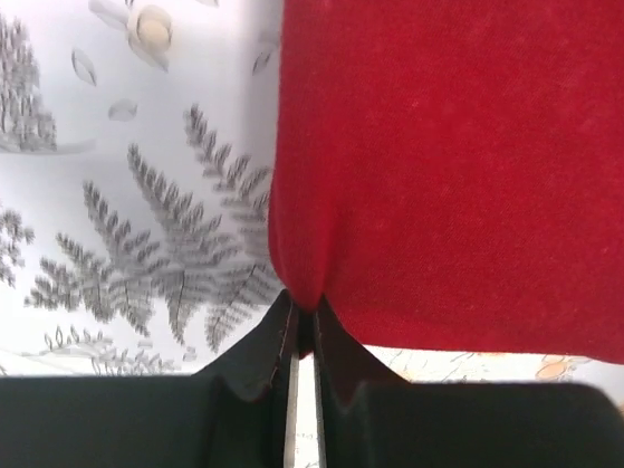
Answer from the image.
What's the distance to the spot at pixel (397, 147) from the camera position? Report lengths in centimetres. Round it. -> 11 cm.
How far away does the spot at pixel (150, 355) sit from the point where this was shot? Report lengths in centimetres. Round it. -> 16 cm.
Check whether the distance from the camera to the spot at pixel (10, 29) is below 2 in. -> Nope.
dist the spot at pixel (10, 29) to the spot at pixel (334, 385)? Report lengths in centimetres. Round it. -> 10 cm.
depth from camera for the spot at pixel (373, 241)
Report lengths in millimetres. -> 125 mm.
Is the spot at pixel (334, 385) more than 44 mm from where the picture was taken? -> Yep.
